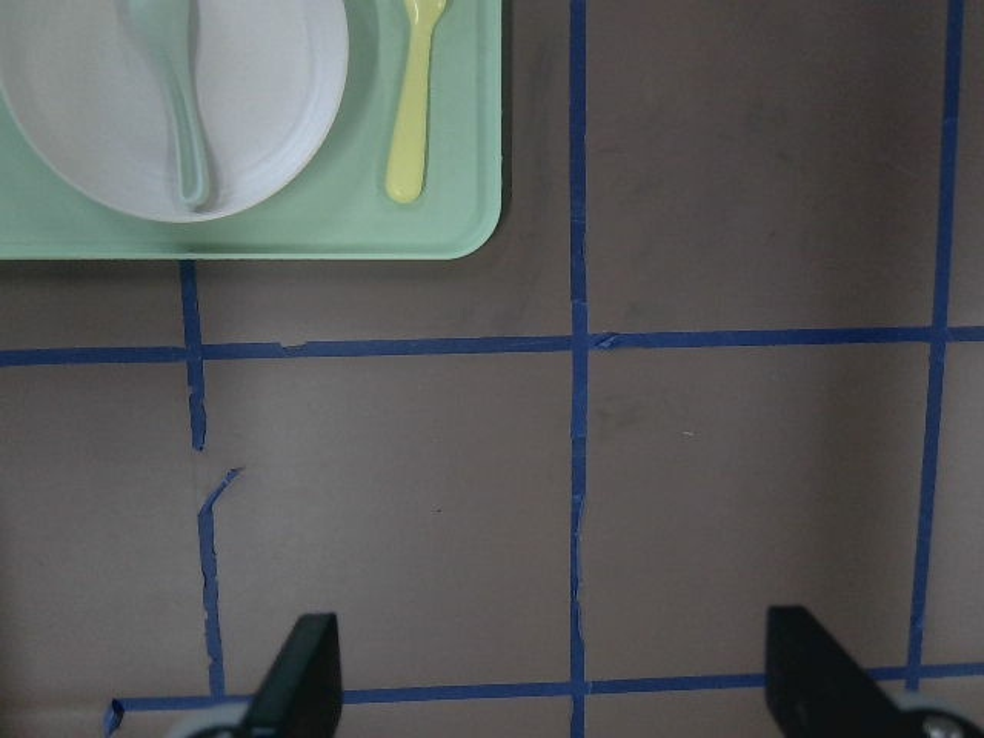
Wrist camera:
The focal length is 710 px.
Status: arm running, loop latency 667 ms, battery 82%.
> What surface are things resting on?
A brownish-grey surface with a taped grid
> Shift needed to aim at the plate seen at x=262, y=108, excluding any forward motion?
Left by 15.4 centimetres, up by 18.6 centimetres.
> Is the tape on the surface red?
No, the tape is blue.
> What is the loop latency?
667 ms
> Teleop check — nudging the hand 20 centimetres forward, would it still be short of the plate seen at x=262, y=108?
Yes.
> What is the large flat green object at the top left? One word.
Tray
